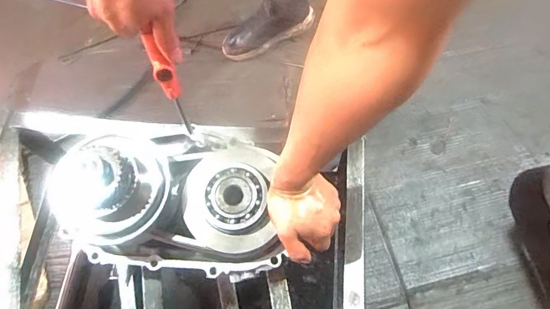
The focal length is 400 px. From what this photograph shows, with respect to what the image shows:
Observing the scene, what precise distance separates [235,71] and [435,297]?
0.771 m

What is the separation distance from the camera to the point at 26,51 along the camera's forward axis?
119.2 centimetres

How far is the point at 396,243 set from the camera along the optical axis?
3.061ft

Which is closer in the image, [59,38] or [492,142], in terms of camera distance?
[492,142]

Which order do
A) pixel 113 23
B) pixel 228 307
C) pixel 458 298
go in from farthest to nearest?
pixel 458 298, pixel 228 307, pixel 113 23

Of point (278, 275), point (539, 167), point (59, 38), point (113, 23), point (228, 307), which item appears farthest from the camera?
point (59, 38)

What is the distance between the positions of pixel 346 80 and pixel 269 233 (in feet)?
0.853

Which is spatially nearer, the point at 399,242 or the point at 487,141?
the point at 399,242

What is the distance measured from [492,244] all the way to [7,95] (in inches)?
52.20

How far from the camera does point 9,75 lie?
1.154m

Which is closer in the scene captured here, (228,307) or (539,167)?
(228,307)

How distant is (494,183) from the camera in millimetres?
998

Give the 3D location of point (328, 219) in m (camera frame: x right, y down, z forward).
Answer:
(0.066, 0.080, 0.493)

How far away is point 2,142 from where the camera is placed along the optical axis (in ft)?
2.173

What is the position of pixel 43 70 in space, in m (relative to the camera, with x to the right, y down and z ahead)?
(-0.672, -0.245, 1.156)

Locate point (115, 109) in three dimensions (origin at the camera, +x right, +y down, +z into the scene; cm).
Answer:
(-42.8, -12.0, 107.2)

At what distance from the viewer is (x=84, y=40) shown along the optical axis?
116.4 centimetres

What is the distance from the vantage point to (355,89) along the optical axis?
0.304 metres

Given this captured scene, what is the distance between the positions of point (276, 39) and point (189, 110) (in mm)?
316

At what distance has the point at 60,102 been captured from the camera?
44.80 inches

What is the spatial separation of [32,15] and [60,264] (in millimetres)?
786

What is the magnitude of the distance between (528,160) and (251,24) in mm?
814

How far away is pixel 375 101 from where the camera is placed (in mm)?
301
